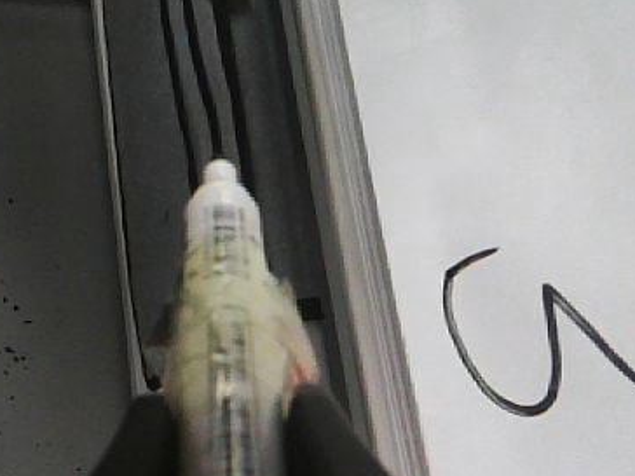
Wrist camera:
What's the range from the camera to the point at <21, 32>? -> Around 1.167 meters.
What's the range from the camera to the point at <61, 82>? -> Around 1.172 meters.
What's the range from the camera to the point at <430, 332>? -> Around 0.320 meters.
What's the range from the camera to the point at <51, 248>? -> Around 1.104 meters.
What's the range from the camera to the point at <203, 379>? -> Around 0.111 meters.
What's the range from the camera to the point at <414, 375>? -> Around 0.321 meters.
